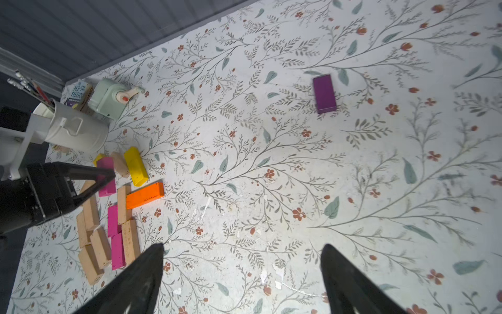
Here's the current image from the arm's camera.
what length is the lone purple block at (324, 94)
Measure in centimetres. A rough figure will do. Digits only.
6
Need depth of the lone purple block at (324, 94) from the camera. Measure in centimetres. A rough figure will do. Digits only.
30
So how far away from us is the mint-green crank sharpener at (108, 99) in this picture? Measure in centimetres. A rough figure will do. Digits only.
44
